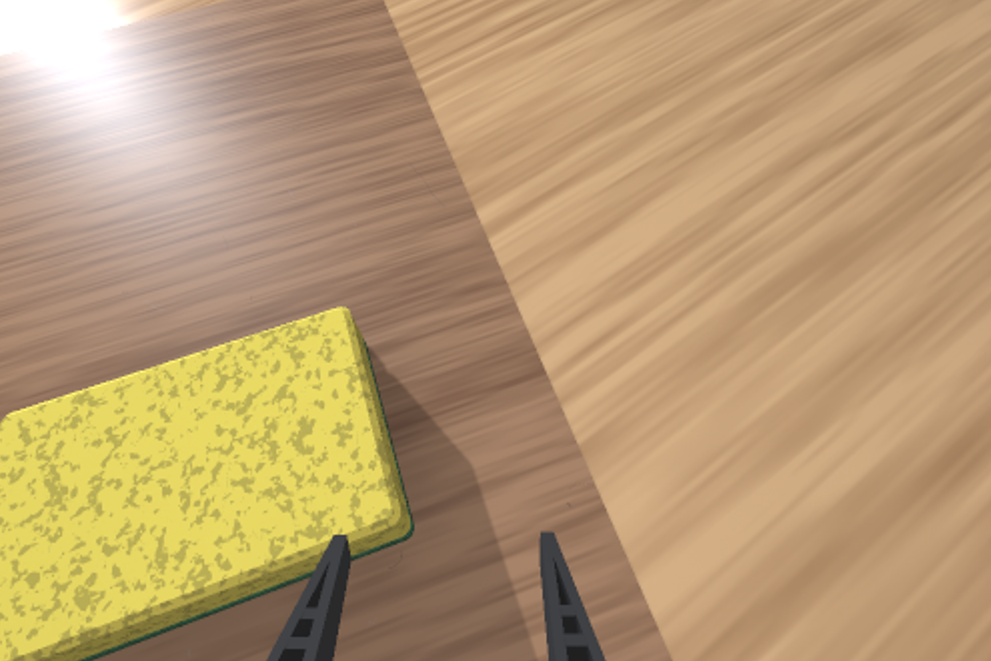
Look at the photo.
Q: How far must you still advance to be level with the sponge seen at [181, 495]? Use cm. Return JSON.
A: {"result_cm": 2.5}
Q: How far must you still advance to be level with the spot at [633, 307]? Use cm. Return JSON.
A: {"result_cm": 9.7}
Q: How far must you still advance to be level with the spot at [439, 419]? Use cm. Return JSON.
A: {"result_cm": 6.2}
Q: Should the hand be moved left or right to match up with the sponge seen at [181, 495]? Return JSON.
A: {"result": "left"}
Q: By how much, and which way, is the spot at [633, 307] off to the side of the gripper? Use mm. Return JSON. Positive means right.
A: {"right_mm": 66}
